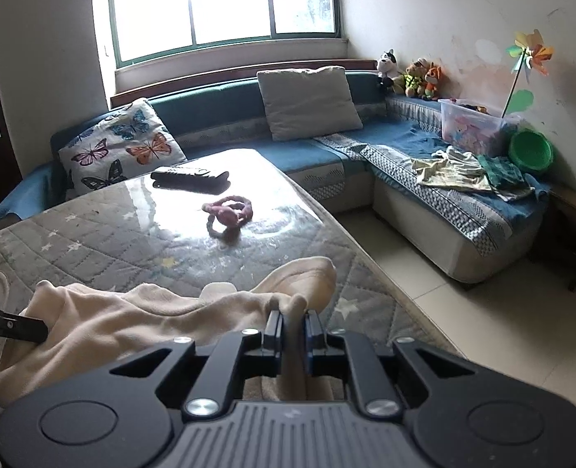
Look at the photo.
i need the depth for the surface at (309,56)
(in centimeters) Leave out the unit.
243.3
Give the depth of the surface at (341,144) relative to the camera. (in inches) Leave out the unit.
63.2
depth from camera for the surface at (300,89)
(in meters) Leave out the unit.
1.743
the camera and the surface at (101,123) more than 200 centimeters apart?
No.
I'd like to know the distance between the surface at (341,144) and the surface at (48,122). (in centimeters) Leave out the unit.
185.6
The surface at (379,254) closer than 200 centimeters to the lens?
Yes.
